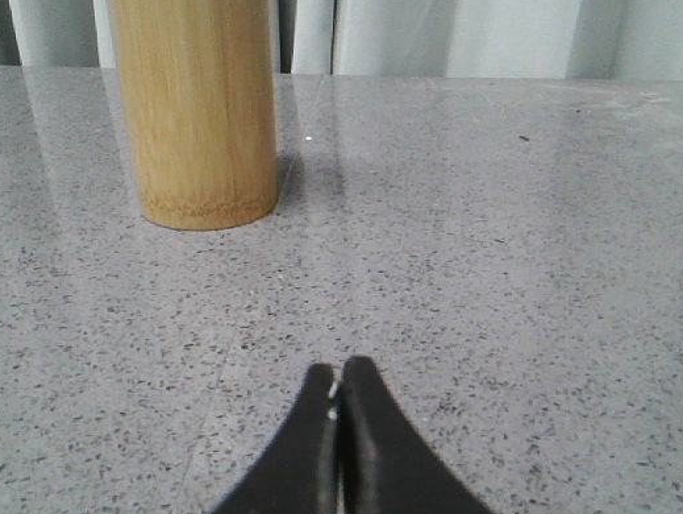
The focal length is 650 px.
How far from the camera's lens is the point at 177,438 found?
0.217m

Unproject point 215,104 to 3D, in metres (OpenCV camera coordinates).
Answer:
(-0.062, -0.074, 0.315)

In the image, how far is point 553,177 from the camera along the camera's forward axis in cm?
42.1

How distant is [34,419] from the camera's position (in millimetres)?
223

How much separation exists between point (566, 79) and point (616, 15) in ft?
0.271

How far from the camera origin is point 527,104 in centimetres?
56.5

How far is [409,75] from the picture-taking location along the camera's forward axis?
0.680 metres

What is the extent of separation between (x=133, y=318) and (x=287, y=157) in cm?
20.1

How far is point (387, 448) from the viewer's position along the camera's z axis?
0.084 meters

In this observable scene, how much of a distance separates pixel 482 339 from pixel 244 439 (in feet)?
0.348

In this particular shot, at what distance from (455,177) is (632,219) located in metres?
0.107

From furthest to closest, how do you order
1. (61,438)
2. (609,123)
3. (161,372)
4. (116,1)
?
(609,123) → (116,1) → (161,372) → (61,438)

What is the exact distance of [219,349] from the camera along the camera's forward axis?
258 mm

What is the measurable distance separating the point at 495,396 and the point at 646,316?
0.092 m

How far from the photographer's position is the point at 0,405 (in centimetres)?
22.9

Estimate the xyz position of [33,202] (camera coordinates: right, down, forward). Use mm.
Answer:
(-177, -32, 373)

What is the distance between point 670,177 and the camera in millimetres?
423

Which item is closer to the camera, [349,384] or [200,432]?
[349,384]

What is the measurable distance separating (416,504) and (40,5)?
719 millimetres

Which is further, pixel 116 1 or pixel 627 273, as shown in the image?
pixel 627 273

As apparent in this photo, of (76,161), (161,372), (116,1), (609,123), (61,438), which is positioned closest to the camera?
(61,438)

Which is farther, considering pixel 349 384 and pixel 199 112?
pixel 199 112

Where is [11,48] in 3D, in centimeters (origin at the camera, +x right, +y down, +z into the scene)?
(-35.5, -22.4, 69.2)
